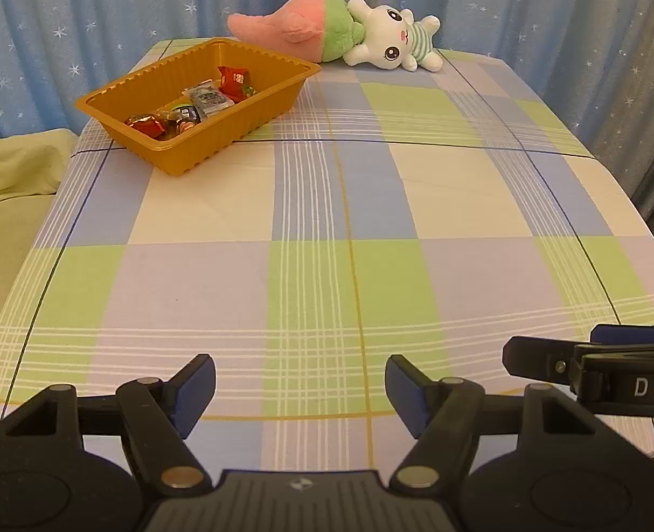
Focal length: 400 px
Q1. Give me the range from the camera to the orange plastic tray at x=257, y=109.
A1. 18.0 inches

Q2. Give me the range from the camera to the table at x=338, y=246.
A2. 15.2 inches

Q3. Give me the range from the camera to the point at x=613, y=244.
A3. 16.7 inches

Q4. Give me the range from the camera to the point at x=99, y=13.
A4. 27.2 inches

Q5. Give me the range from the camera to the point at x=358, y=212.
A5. 16.5 inches

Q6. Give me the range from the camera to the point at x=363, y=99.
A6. 22.7 inches

